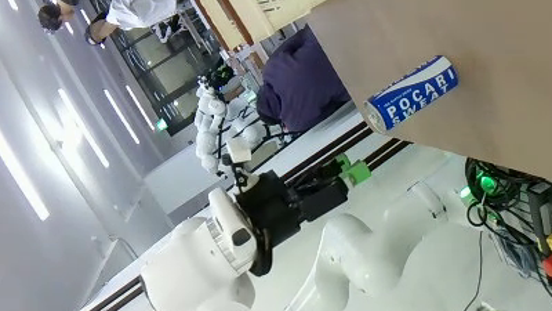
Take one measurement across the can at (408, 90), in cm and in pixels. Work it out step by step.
Actual size ≈ 5.1 cm
Edge pixels: (401, 79), (421, 110)
Size in the image = sqrt((421 - 401)^2 + (110 - 79)^2) = 37 px
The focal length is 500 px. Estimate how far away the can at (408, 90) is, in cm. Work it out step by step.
Distance = focal length * actual size / size in the image = 500 * 5.1 / 37 = 68.9 cm
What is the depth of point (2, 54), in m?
3.676
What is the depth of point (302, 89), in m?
2.277
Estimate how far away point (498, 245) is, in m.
1.316
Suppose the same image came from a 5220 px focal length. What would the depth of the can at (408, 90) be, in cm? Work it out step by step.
Distance = focal length * actual size / size in the image = 5220 * 5.1 / 37 = 719.5 cm
